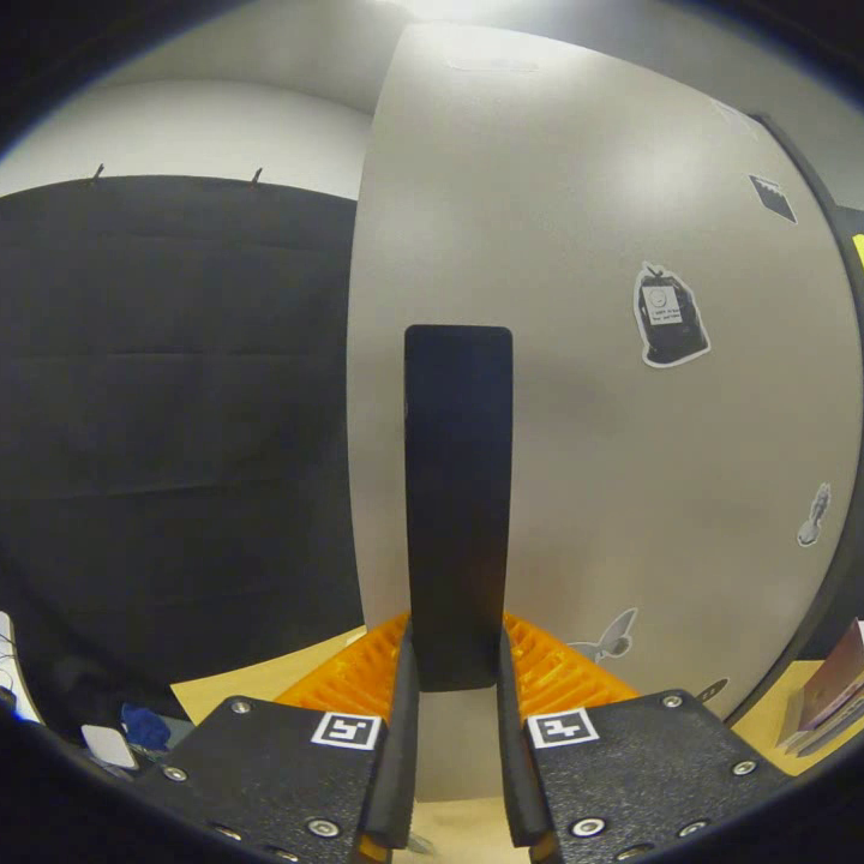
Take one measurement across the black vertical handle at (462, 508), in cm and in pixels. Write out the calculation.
Actual size ≈ 2.8 cm
Edge pixels: (407, 508), (509, 508)
Size in the image = 509 - 407 = 102 px
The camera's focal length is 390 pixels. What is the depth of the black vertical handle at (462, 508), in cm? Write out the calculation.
Distance = focal length × actual size / size in the image = 390 × 2.8 / 102 = 10.7 cm
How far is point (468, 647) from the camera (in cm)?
10.8
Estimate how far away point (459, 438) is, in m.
0.102
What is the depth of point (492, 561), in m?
0.106
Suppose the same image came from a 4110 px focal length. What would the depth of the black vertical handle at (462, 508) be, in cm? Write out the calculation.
Distance = focal length × actual size / size in the image = 4110 × 2.8 / 102 = 112.8 cm
